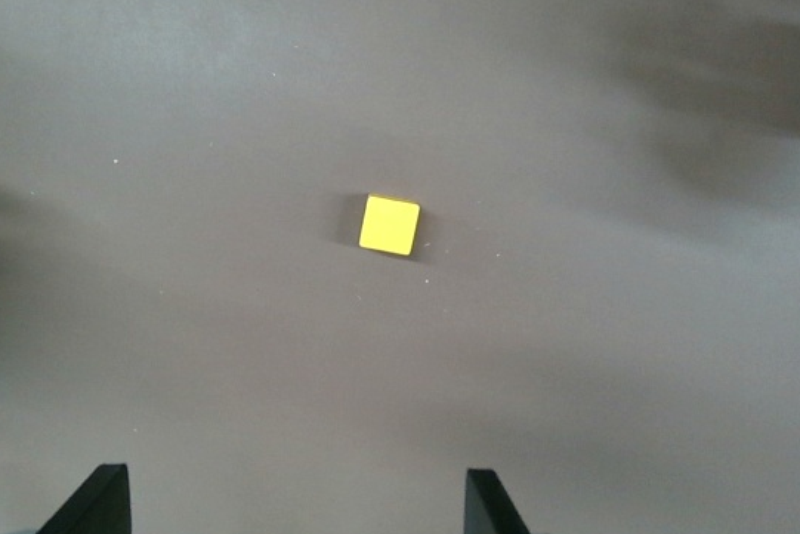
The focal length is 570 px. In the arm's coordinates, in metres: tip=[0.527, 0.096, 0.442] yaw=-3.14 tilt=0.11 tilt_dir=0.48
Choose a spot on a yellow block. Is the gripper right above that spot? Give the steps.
Yellow block: pixel (389, 225)
Spot straight below the gripper: (366, 260)
Offset right in the picture: about 0.024 m
Offset up in the picture: about 0.039 m
Picture right, in the arm's axes = (cos(yaw), sin(yaw)) = (cos(-3.14), sin(-3.14)) = (-1.000, -0.002)
Picture up, in the arm's axes = (-sin(yaw), cos(yaw)) = (0.002, -1.000)
Move = offset right * picture right + offset up * picture up = 0.024 * (-1.000, -0.002) + 0.039 * (0.002, -1.000) = (-0.024, -0.039) m
Target = tip + move = (0.527, 0.096) + (-0.024, -0.039) = (0.503, 0.057) m
Distance to move = sqrt((-0.024)^2 + (-0.039)^2) = 0.046 m
Lined up (within 0.02 m)? 0.046 >= 0.02, so no
